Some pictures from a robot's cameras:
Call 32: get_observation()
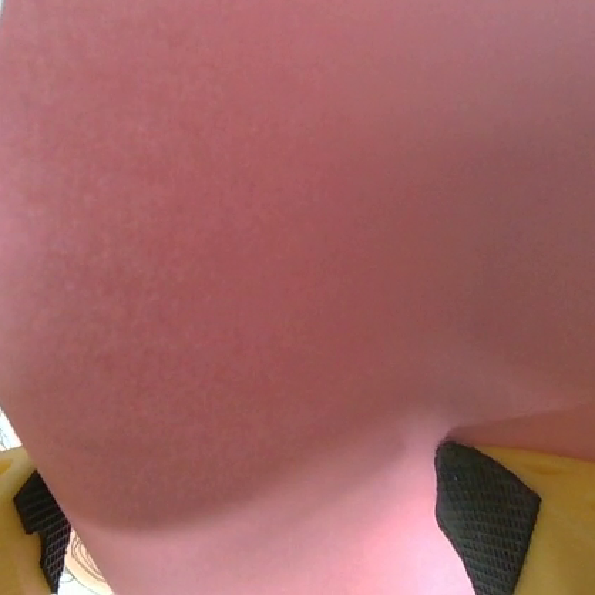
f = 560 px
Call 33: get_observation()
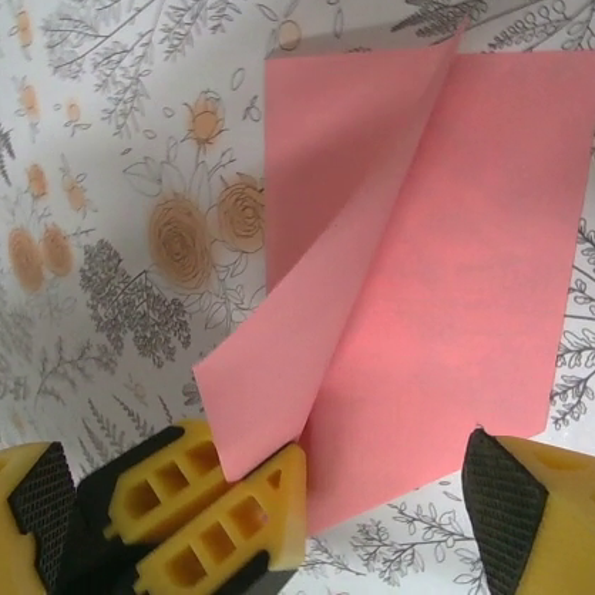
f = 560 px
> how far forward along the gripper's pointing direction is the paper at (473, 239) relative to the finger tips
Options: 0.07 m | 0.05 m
0.07 m
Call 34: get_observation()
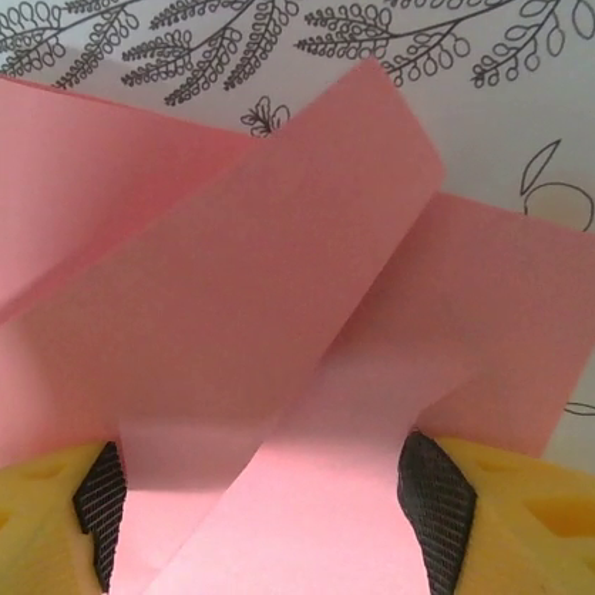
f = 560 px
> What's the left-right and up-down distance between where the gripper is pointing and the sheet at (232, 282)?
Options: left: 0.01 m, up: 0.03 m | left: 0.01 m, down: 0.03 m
left: 0.01 m, up: 0.03 m
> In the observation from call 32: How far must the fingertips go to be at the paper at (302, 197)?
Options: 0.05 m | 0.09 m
0.05 m
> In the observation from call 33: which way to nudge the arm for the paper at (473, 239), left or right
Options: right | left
right
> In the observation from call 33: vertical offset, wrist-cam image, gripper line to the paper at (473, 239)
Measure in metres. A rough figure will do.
Up: 0.01 m.
